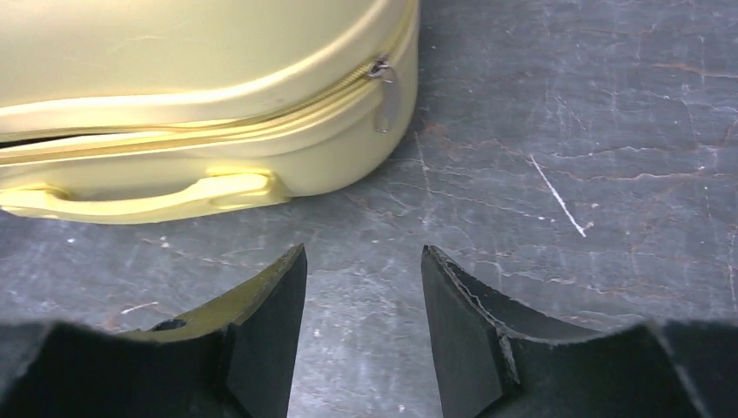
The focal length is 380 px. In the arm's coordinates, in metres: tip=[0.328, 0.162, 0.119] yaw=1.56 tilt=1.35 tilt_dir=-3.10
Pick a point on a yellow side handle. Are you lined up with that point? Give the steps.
Yellow side handle: pixel (221, 193)
Going straight down, the gripper lands at: (404, 310)
Gap right in the picture ≈ -0.097 m
Gap up in the picture ≈ 0.058 m
Picture right, in the arm's axes = (cos(yaw), sin(yaw)) = (cos(1.56), sin(1.56)) = (0.011, 1.000)
Picture up, in the arm's axes = (-sin(yaw), cos(yaw)) = (-1.000, 0.011)
Move = gap right * picture right + gap up * picture up = -0.097 * (0.011, 1.000) + 0.058 * (-1.000, 0.011) = (-0.059, -0.096) m
Goal = tip + move = (0.328, 0.162) + (-0.059, -0.096) = (0.269, 0.066) m
Distance to move = sqrt((-0.059)^2 + (-0.096)^2) = 0.113 m
Lined up (within 0.02 m)? 0.113 >= 0.02, so no
